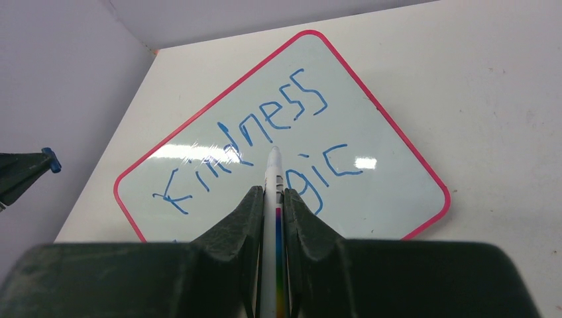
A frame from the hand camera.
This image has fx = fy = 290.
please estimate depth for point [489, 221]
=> 32.9 cm.
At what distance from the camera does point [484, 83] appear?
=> 40.8 cm.
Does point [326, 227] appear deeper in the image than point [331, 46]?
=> Nope.
